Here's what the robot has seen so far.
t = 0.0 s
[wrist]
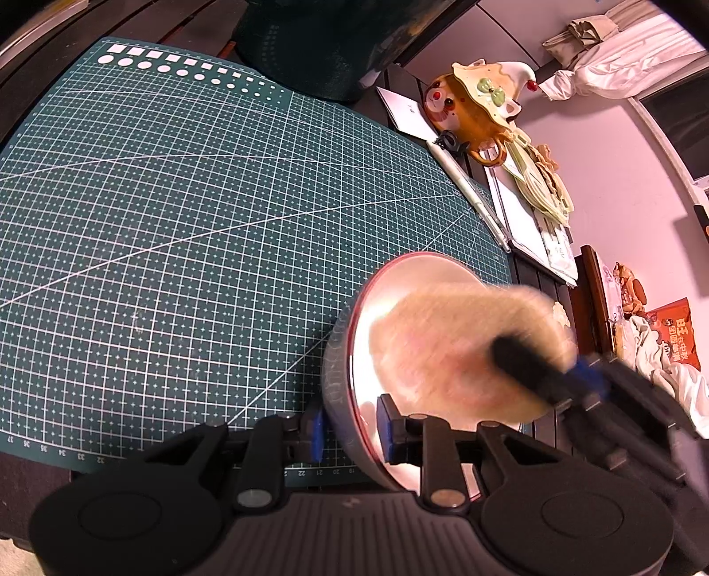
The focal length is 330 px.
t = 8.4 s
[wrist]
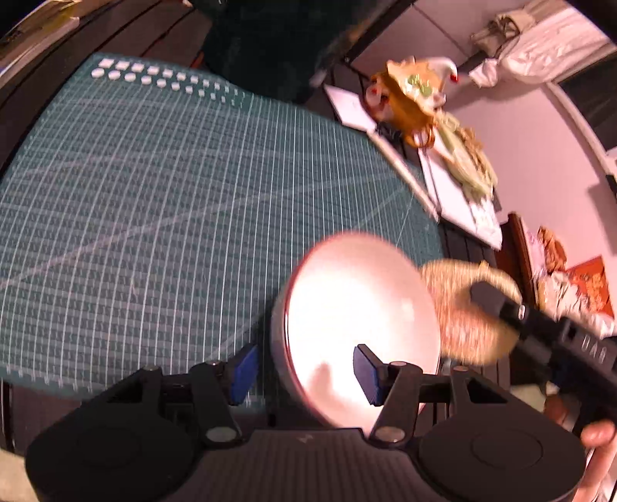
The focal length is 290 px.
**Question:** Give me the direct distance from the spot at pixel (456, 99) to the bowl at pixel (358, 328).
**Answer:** roughly 164.5 centimetres

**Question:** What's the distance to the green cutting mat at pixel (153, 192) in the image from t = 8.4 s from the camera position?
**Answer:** roughly 17.3 centimetres

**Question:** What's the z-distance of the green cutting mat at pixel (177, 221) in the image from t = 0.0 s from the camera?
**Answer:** roughly 15.5 centimetres

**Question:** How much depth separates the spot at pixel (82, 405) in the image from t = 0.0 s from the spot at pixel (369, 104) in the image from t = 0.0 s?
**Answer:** roughly 17.9 centimetres

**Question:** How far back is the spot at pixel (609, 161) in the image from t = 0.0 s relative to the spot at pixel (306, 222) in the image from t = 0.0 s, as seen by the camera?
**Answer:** roughly 73.9 centimetres

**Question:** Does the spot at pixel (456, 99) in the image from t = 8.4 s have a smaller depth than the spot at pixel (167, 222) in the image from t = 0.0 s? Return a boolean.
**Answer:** false

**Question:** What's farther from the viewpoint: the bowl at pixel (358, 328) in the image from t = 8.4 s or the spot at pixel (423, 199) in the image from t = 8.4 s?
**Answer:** the spot at pixel (423, 199) in the image from t = 8.4 s

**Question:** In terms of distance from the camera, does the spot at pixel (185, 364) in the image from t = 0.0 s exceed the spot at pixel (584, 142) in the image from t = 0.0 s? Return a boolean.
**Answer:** false

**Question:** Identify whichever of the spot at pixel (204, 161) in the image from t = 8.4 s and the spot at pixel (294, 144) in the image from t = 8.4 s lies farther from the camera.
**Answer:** the spot at pixel (294, 144) in the image from t = 8.4 s

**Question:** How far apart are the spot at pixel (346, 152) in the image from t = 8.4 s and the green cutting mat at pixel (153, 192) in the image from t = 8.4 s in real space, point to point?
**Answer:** roughly 20.7 centimetres

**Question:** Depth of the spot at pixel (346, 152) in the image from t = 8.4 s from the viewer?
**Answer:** roughly 29.8 centimetres

